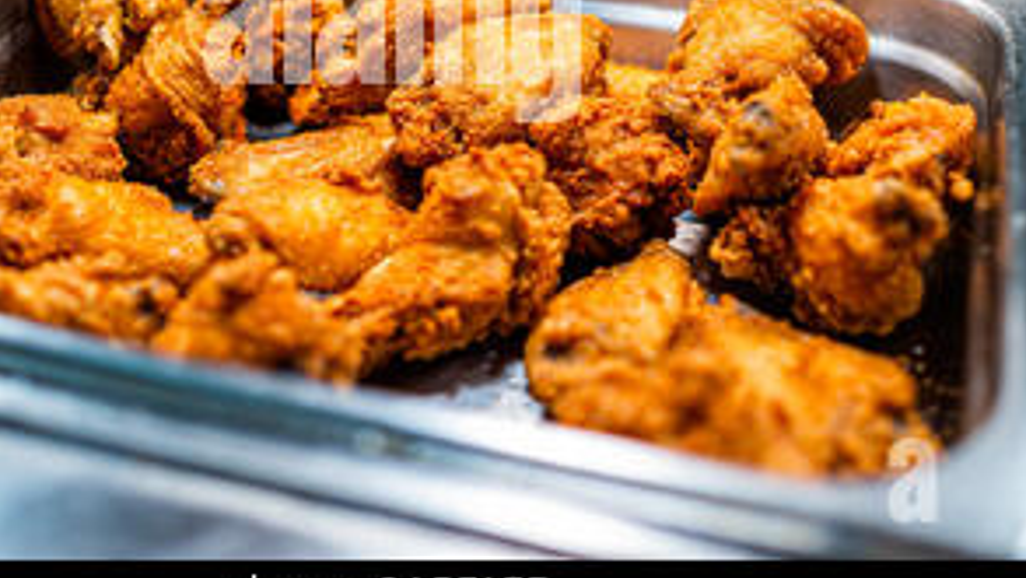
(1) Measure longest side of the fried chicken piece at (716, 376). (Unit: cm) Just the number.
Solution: 9
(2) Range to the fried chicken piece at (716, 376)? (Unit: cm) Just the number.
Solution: 34
